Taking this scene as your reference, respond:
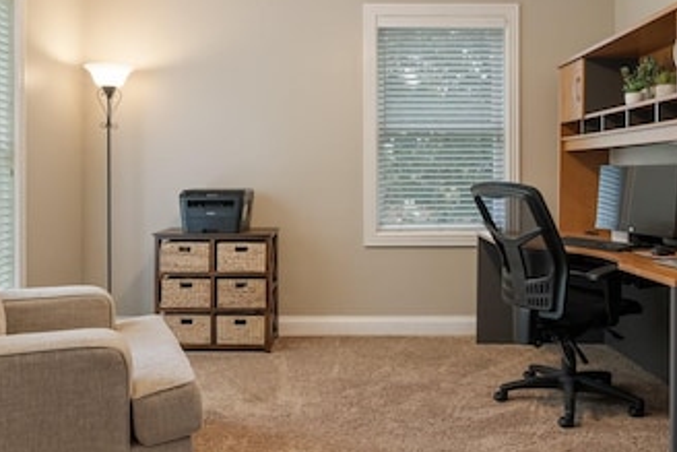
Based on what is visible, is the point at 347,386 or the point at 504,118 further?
the point at 504,118

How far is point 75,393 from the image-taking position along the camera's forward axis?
1.82m

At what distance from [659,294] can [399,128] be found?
5.76 ft

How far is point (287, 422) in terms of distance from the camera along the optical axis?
2782mm

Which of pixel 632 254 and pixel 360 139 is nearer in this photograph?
pixel 632 254

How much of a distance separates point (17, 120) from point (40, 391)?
78.6 inches

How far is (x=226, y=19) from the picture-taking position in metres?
3.98

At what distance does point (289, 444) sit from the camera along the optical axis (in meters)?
2.56

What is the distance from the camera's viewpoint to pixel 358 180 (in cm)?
407

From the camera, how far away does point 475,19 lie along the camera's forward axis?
155 inches

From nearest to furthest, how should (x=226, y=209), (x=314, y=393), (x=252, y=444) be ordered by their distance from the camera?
(x=252, y=444) → (x=314, y=393) → (x=226, y=209)

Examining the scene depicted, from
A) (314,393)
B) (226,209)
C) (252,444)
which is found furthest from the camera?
(226,209)

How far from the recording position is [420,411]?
2882 mm

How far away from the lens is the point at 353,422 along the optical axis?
9.10ft

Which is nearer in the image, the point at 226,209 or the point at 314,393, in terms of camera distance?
the point at 314,393

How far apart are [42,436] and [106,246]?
245 cm

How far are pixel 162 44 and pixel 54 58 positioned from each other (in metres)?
0.64

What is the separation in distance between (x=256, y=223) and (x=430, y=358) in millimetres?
1345

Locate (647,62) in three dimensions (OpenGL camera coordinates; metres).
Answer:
(1.41, 0.75, -2.86)

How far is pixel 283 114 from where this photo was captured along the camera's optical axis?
4032mm

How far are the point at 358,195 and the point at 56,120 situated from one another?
5.98ft

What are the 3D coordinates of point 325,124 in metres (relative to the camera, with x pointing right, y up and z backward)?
(-0.08, 0.64, -4.03)

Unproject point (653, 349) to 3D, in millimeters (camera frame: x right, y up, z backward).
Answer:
(1580, -610, -3280)
